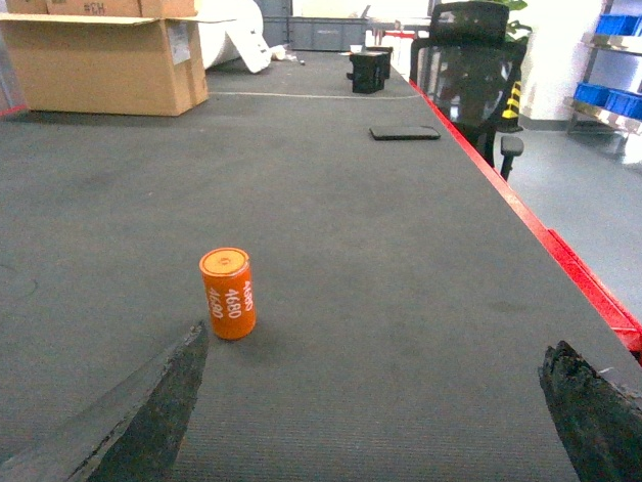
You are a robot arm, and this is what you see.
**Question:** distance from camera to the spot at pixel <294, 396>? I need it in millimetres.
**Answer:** 349 millimetres.

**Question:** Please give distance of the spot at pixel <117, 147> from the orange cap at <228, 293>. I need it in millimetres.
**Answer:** 725 millimetres.

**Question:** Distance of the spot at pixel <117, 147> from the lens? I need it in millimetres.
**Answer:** 934 millimetres.

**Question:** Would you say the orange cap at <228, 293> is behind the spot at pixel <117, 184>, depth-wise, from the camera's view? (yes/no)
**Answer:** No.

